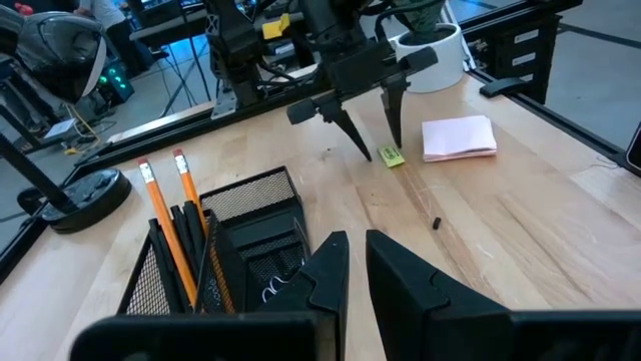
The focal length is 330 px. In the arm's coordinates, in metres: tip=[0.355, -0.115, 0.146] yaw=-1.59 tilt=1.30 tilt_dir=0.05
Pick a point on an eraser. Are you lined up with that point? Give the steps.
Eraser: pixel (390, 155)
Spot straight below the gripper: below the image
Gap right in the image ~ 0.037 m
Gap up in the image ~ 0.269 m
Image right, in the arm's axes = (cos(yaw), sin(yaw)) = (cos(-1.59), sin(-1.59)) = (-0.019, -1.000)
Image up, in the arm's axes = (-sin(yaw), cos(yaw)) = (1.000, -0.019)
Move = gap right * image right + gap up * image up = 0.037 * (-0.019, -1.000) + 0.269 * (1.000, -0.019) = (0.268, -0.042) m
New position = tip + move = (0.355, -0.115) + (0.268, -0.042) = (0.623, -0.157) m
Distance to move = sqrt(0.268**2 + (-0.042)**2) = 0.271 m
Lined up (within 0.02 m)? 0.271 >= 0.02, so no
